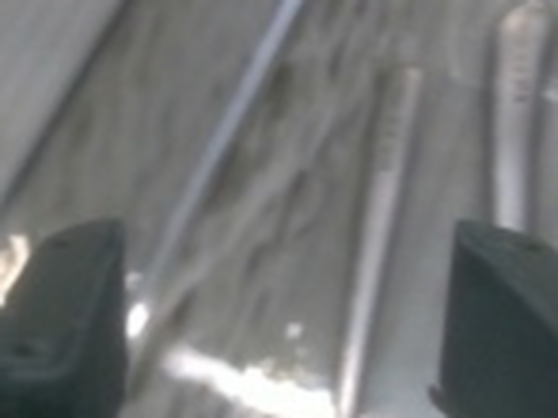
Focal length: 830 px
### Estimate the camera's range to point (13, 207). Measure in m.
About 0.161 m from the camera.

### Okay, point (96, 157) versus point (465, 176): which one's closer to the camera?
I'd say point (96, 157).

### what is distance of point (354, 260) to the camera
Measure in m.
Close to 0.228 m.

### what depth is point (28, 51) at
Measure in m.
That's 0.279 m.

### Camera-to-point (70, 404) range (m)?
Looks like 0.071 m.

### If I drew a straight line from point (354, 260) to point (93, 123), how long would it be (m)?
Close to 0.084 m.

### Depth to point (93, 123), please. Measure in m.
Depth: 0.182 m.

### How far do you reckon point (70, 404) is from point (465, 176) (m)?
It comes to 0.183 m.

